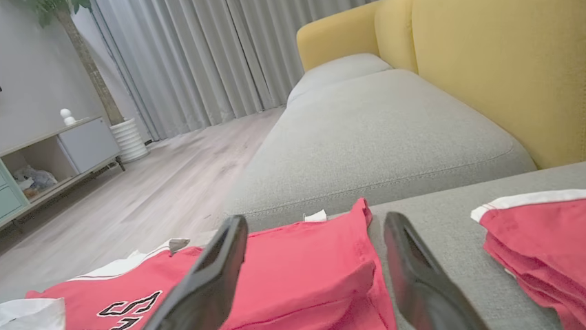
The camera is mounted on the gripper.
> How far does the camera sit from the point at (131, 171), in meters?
Roughly 2.926 meters
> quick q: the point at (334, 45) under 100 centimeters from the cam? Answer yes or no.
No
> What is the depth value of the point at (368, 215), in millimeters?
Roughly 350 millimeters
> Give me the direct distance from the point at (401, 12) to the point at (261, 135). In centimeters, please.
Roughly 145.6 centimeters
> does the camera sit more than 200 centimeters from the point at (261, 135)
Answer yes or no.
Yes
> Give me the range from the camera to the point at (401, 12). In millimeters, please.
Roughly 1530 millimeters
